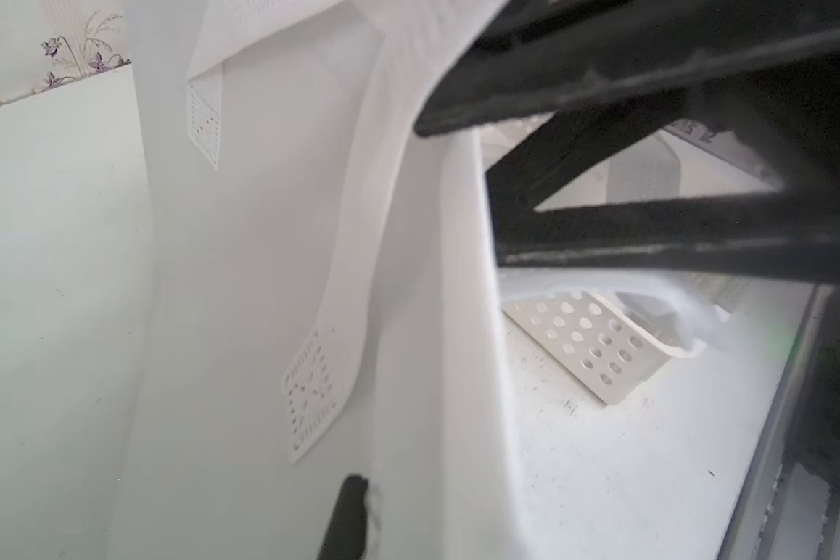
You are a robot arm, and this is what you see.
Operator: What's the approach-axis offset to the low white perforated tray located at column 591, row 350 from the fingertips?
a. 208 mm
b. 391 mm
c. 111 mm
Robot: a.
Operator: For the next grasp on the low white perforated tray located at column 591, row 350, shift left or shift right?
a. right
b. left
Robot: a.
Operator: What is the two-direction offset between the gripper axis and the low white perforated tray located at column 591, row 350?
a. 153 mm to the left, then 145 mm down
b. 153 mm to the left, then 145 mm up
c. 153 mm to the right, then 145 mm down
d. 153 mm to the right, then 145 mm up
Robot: c.
